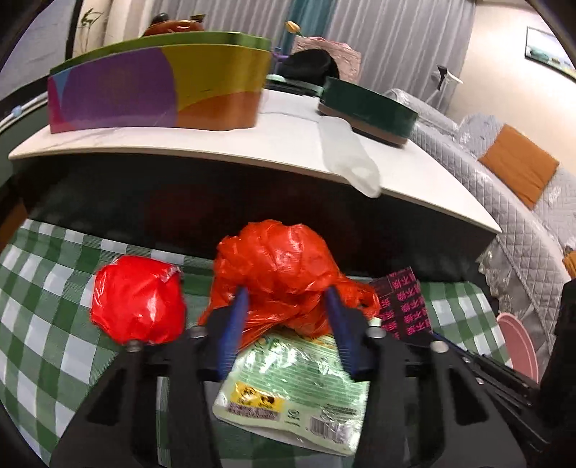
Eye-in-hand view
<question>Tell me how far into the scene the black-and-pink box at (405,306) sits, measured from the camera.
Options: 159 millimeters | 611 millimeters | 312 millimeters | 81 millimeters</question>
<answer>159 millimeters</answer>
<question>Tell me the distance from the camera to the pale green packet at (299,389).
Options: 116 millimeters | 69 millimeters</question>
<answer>116 millimeters</answer>
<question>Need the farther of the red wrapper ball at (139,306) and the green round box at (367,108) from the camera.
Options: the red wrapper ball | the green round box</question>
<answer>the green round box</answer>
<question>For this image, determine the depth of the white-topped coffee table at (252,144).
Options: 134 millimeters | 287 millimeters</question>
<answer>134 millimeters</answer>
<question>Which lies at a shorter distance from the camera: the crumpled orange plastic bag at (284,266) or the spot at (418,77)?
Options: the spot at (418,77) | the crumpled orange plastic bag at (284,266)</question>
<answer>the crumpled orange plastic bag at (284,266)</answer>
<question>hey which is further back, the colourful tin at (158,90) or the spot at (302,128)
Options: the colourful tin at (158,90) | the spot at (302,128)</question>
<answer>the spot at (302,128)</answer>
